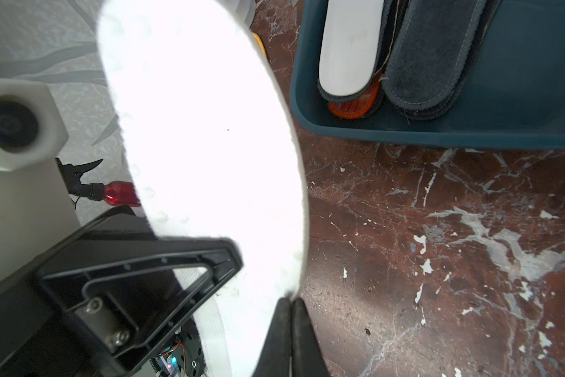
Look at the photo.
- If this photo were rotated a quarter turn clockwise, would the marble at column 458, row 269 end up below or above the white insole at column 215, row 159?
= below
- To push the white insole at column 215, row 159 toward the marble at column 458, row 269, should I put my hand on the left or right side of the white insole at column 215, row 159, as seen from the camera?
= left
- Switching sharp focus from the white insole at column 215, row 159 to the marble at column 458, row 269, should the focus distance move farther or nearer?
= farther
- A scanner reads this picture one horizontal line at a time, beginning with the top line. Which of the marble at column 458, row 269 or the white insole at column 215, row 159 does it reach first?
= the white insole
